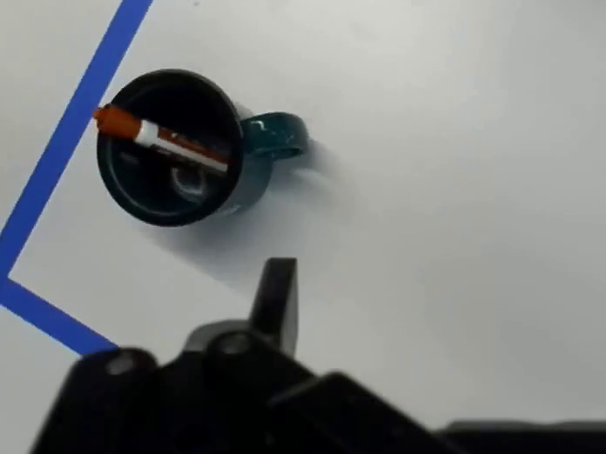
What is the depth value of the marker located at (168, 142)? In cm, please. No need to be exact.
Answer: Its depth is about 44 centimeters.
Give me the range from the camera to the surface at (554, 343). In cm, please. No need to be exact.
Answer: Maybe 46 centimeters.
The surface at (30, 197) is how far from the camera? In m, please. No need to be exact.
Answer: 0.55 meters from the camera.
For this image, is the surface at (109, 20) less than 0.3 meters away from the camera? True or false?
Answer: false
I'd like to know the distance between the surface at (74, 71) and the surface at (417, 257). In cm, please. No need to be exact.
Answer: Looks like 32 centimeters.
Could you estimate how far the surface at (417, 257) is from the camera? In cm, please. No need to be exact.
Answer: Somewhere near 48 centimeters.
